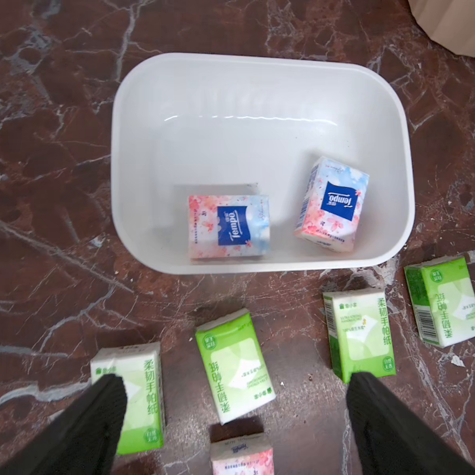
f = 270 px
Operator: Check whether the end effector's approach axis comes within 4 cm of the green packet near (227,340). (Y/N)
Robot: N
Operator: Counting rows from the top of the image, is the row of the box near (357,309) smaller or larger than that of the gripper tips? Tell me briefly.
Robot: The row number is smaller for the box near (357,309).
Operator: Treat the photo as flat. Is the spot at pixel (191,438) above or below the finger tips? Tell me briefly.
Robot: The spot at pixel (191,438) appears below the finger tips in the photo.
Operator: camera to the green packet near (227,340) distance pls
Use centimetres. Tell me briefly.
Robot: The green packet near (227,340) sits about 23.0 cm away.
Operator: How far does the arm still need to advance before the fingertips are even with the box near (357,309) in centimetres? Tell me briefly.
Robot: 12.9 cm from the fingertips.
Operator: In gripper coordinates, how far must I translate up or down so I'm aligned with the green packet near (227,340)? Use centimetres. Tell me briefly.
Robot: It's 9.1 cm down.
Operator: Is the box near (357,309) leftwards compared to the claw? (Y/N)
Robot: N
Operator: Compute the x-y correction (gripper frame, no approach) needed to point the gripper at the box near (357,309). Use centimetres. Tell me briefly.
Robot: Move the gripper 11.2 cm right and 8.0 cm down.
